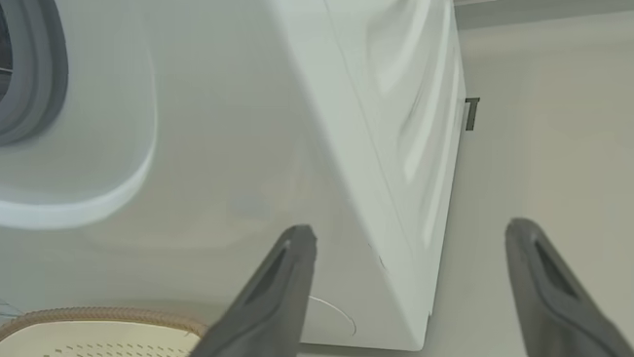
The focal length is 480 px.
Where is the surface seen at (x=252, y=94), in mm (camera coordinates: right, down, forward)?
(-33, -44, 268)

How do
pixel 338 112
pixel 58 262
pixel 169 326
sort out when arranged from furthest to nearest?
pixel 58 262 > pixel 169 326 > pixel 338 112

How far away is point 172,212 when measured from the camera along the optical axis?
1.251 feet

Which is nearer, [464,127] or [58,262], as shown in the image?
[58,262]

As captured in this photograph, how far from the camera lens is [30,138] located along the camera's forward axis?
1.323 ft

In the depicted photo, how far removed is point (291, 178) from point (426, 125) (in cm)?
20.6

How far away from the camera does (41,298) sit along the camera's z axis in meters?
0.603

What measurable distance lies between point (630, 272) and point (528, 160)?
0.202 meters

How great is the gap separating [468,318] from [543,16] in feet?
2.057

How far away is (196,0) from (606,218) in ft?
1.584

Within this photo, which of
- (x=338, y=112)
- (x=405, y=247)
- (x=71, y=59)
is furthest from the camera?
(x=405, y=247)

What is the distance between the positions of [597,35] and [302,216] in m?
0.679

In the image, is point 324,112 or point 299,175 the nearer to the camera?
point 324,112

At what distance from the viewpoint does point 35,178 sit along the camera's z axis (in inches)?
17.48

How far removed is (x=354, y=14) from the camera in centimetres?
30.5

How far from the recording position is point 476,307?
48.9cm

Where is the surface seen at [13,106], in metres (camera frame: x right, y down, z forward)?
(-0.205, -0.049, 0.372)

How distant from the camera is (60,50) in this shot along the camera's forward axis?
31.7 centimetres

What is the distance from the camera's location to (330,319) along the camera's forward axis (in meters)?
0.448

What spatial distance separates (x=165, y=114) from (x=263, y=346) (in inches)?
9.49

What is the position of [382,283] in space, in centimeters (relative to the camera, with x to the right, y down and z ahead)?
(5.1, 8.2, 37.7)

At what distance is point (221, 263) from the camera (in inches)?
16.65

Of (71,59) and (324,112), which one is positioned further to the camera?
(71,59)
